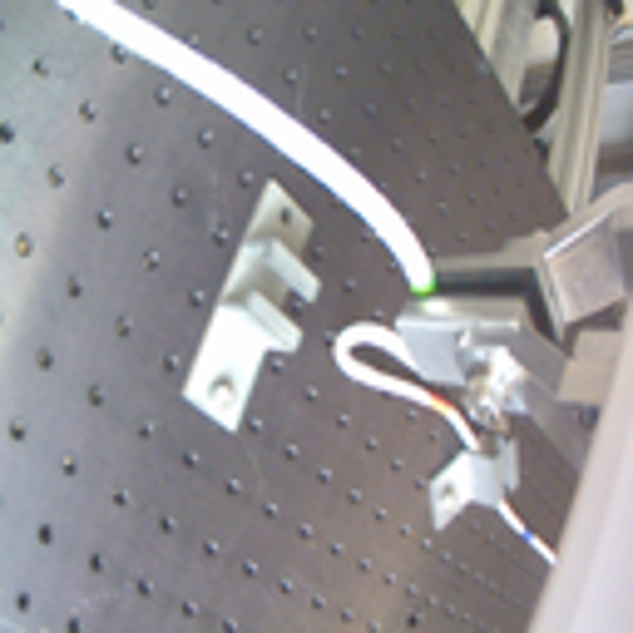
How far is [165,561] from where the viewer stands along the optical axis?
0.219 m

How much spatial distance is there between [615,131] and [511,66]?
270 mm

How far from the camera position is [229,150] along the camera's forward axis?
235 millimetres

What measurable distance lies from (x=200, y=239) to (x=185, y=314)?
26 mm

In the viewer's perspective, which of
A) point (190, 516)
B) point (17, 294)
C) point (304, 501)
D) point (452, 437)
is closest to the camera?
point (17, 294)

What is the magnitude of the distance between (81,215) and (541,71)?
89.7 cm

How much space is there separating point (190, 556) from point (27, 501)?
0.077 meters

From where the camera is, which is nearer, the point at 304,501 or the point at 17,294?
the point at 17,294

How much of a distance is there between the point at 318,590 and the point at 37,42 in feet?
0.806

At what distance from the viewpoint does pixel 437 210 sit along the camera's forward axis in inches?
12.75

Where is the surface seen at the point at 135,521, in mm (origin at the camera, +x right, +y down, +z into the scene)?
(-76, 67, 211)

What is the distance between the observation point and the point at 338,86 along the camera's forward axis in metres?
0.273

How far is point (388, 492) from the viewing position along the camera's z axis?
302mm

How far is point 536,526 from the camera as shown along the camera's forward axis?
0.418 meters

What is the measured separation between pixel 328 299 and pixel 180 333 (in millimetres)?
84

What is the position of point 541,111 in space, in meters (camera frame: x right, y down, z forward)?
(0.319, -0.213, 0.655)

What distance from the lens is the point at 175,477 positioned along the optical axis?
8.72 inches

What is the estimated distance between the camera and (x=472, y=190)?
347 millimetres

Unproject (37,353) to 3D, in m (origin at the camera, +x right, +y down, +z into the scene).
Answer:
(-0.108, 0.011, 0.185)

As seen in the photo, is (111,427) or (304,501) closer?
(111,427)

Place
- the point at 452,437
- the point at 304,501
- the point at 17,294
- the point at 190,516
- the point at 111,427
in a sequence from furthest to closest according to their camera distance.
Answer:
the point at 452,437 → the point at 304,501 → the point at 190,516 → the point at 111,427 → the point at 17,294

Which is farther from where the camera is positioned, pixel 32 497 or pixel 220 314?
pixel 220 314

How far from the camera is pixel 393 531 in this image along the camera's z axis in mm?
306
